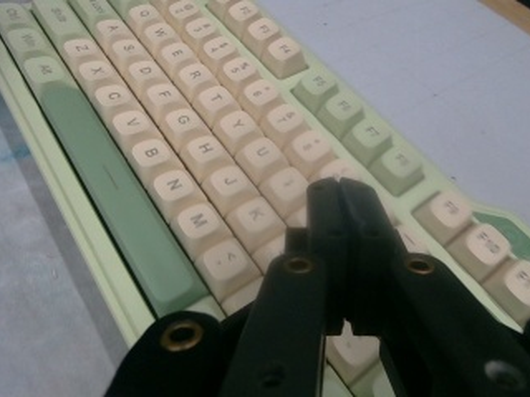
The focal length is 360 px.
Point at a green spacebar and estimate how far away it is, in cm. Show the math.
Position in the image: (169, 283)
Opposite edges: (96, 207), (138, 182)
Apparent span = √((138 − 96)² + (207 − 182)²) = 49 px
Actual span ≈ 1.7 cm
Depth = focal length × actual span / apparent span = 360 × 1.7 / 49 = 12.5 cm
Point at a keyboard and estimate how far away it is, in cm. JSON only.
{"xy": [184, 114], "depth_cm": 15.9}
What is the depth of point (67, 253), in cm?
14.7
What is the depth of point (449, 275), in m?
0.070
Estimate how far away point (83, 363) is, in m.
0.127
